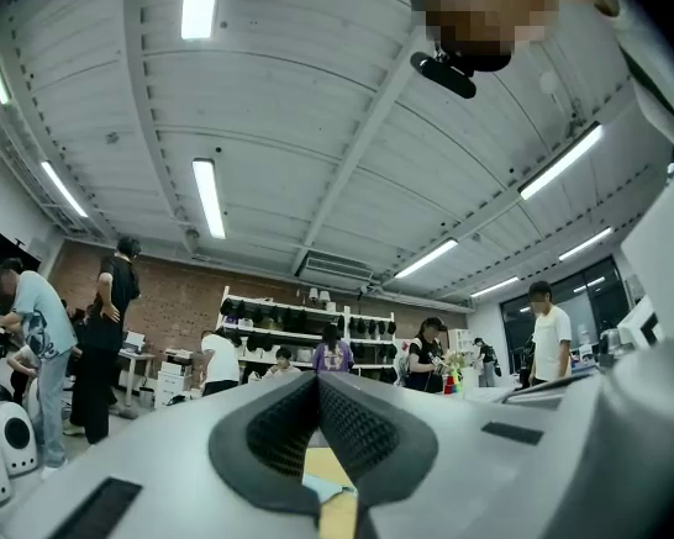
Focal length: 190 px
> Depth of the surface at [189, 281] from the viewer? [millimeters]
Roughly 2837 millimeters from the viewpoint.
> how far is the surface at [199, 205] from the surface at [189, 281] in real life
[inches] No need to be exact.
Estimated: 60 inches.
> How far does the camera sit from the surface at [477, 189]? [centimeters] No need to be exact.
The camera is 201 centimeters from the surface at [477, 189].
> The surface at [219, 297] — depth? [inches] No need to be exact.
It's about 117 inches away.
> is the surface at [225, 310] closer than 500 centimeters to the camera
yep
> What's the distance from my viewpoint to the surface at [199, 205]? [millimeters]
2197 millimeters from the camera.
